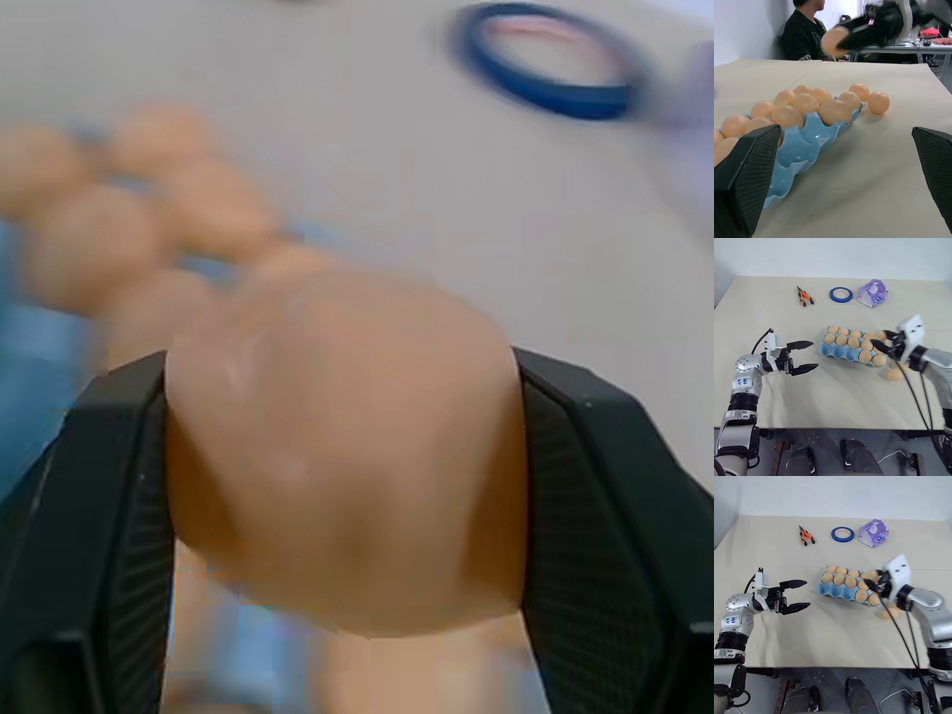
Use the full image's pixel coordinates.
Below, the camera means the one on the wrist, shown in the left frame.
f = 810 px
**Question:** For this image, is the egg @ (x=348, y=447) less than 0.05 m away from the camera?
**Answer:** No.

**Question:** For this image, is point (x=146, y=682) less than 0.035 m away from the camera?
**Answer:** No.

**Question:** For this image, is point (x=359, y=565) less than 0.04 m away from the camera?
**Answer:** No.

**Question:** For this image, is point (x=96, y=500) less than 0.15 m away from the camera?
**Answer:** Yes.

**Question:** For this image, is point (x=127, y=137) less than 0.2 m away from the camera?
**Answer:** No.

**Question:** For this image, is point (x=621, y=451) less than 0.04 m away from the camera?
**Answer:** No.

